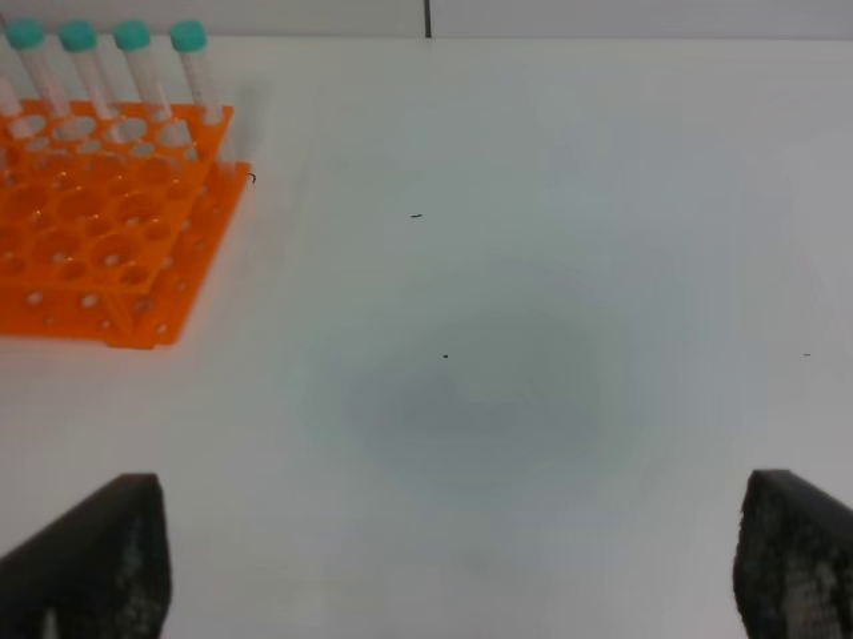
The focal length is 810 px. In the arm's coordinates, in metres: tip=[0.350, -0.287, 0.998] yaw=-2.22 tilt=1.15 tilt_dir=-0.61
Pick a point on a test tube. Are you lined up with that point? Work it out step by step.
Test tube: at (188, 33)
Going straight down, the gripper lands: below the image
Error right in the image ≈ -0.140 m
Error up in the image ≈ 0.392 m
Image right, in the arm's axes = (cos(yaw), sin(yaw)) = (cos(-2.22), sin(-2.22)) = (-0.605, -0.797)
Image up, in the arm's axes = (-sin(yaw), cos(yaw)) = (0.797, -0.605)
Move = error right × image right + error up × image up = -0.140 × (-0.605, -0.797) + 0.392 × (0.797, -0.605) = (0.397, -0.126) m
New position = tip + move = (0.350, -0.287) + (0.397, -0.126) = (0.747, -0.413) m
Distance to move = √(0.397² + (-0.126)²) = 0.417 m
Lined up (within 0.02 m)? 0.417 ≥ 0.02, so no
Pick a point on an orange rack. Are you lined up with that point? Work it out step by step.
Orange rack: at (113, 226)
Going straight down, the gripper lands: below the image
Error right in the image ≈ -0.186 m
Error up in the image ≈ 0.301 m
Image right, in the arm's axes = (cos(yaw), sin(yaw)) = (cos(-2.22), sin(-2.22)) = (-0.605, -0.797)
Image up, in the arm's axes = (-sin(yaw), cos(yaw)) = (0.797, -0.605)
Move = error right × image right + error up × image up = -0.186 × (-0.605, -0.797) + 0.301 × (0.797, -0.605) = (0.352, -0.034) m
New position = tip + move = (0.350, -0.287) + (0.352, -0.034) = (0.702, -0.321) m
Distance to move = √(0.352² + (-0.034)²) = 0.354 m
Lined up (within 0.02 m)? 0.354 ≥ 0.02, so no
